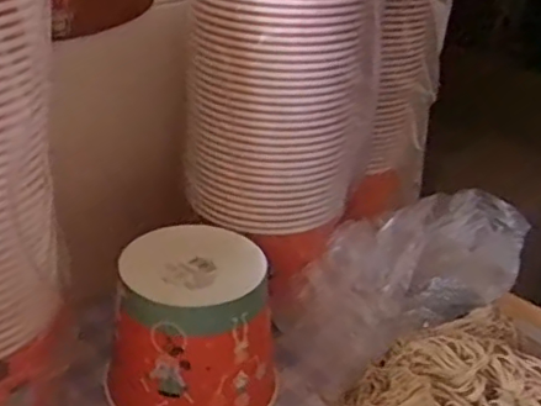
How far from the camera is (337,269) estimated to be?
2.294ft

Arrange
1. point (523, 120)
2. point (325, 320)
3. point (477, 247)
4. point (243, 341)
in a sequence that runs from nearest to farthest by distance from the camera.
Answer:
point (243, 341) < point (325, 320) < point (477, 247) < point (523, 120)

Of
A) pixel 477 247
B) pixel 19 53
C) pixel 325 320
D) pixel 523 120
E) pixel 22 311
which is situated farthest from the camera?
pixel 523 120

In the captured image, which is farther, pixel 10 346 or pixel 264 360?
pixel 264 360

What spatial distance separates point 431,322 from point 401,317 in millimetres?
32

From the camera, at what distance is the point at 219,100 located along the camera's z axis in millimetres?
641

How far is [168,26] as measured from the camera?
2.355ft

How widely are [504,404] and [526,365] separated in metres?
0.046

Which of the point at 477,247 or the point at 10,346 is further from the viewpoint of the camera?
the point at 477,247

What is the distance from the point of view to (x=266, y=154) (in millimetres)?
660

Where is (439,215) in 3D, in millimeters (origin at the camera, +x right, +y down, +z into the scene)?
(187, 13, 781)

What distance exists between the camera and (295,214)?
2.283 feet

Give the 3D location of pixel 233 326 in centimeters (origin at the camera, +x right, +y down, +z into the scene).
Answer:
(-3.1, 10.3, 58.7)

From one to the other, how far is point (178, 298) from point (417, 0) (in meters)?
0.413

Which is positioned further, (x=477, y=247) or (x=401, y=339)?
(x=477, y=247)

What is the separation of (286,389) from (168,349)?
0.529ft

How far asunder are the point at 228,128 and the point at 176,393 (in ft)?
0.792

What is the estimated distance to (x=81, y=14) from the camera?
0.618m

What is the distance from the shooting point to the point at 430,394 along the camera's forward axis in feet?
1.961

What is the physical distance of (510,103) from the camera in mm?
1028

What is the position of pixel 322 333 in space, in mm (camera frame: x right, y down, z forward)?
(50, 127, 687)

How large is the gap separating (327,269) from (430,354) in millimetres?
125

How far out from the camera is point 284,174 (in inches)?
26.46
